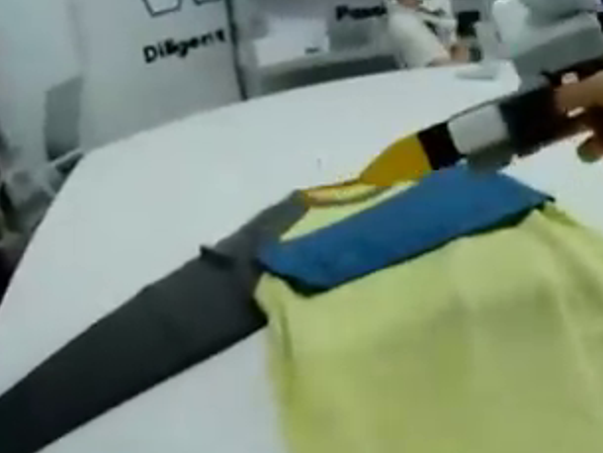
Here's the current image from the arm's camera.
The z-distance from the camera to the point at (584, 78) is 20.6 centimeters.
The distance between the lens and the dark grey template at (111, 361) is 32.1 centimeters.
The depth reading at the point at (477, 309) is 29.0 centimeters.
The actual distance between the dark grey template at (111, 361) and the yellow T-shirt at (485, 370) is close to 29.5 centimeters.
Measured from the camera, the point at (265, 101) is 105.5 centimeters away.
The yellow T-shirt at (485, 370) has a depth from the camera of 24.0 centimeters.
